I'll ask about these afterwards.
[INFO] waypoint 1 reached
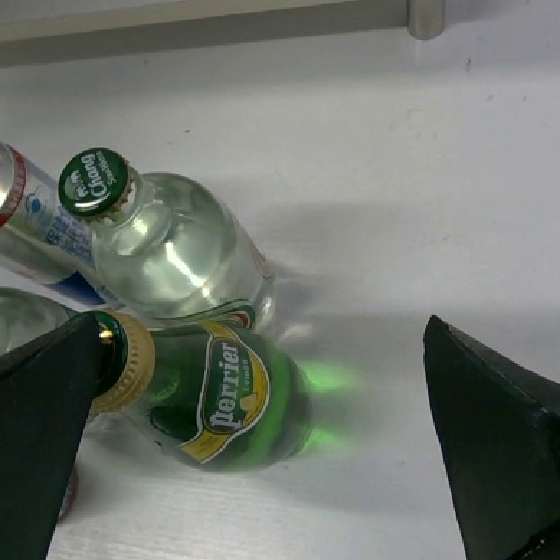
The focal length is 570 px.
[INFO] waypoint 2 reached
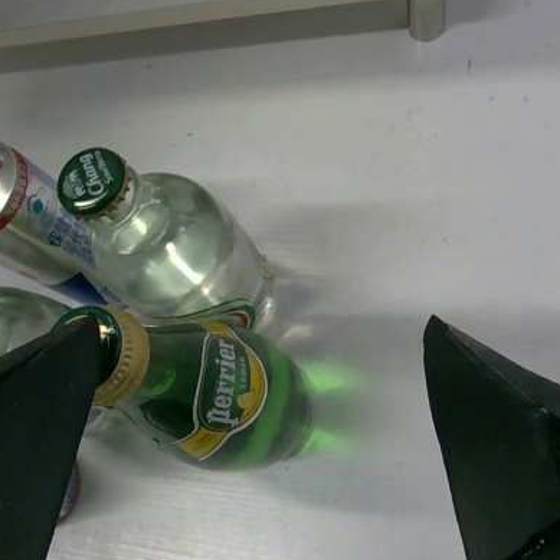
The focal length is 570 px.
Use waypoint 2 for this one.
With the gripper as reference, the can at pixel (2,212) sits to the left.
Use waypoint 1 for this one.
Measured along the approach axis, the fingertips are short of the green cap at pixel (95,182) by 0.066m.
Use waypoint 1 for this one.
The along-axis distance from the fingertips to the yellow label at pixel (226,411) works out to 0.010m.
